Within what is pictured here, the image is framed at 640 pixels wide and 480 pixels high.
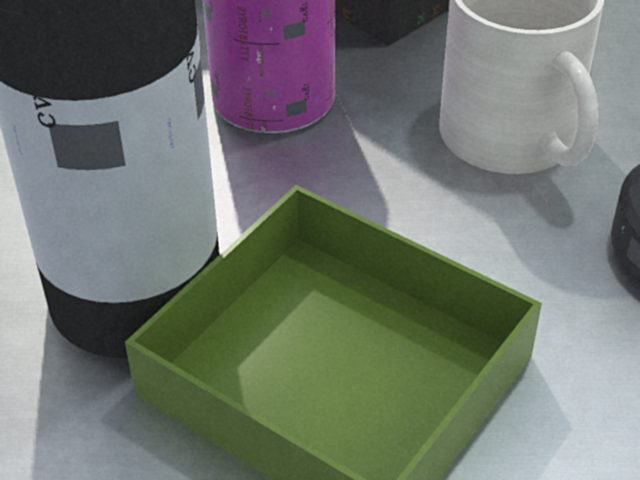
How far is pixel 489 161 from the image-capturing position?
63.6 cm

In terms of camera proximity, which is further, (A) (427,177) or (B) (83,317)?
(A) (427,177)

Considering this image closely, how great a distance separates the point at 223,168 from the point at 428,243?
0.417 feet

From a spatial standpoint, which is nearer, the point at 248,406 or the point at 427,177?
the point at 248,406

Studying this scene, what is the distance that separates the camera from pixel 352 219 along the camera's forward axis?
56.0cm

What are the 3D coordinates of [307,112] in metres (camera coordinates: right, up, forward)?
(-0.007, 0.073, 0.656)

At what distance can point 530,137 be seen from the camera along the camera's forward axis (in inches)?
24.42

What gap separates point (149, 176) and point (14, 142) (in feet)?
0.186

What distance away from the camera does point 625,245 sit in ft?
1.883

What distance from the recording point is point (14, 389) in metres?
0.533

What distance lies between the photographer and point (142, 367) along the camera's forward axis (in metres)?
0.508

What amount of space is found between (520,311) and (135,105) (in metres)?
0.202

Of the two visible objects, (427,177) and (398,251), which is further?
(427,177)

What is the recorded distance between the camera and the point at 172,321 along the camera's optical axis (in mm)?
525

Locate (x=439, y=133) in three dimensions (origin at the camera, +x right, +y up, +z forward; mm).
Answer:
(70, 62, 664)

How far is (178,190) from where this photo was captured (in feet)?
1.606

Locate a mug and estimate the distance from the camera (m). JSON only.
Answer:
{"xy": [520, 83], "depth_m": 0.594}

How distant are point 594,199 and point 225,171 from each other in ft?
0.671
